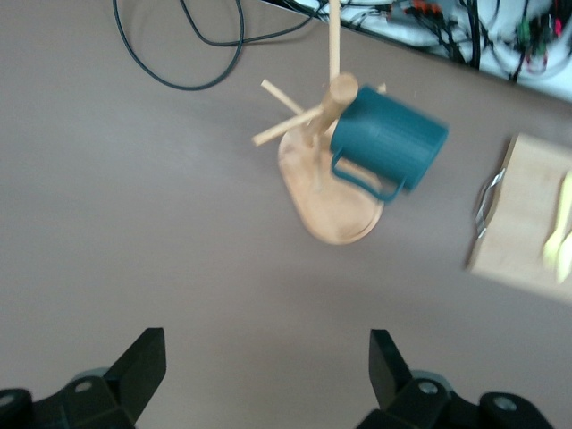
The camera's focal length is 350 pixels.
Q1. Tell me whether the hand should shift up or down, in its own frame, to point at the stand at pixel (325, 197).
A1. Up.

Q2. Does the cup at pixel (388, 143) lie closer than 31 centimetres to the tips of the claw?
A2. Yep.

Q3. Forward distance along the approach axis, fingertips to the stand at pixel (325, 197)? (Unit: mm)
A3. ~416 millimetres.

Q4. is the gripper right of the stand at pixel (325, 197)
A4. Nope.

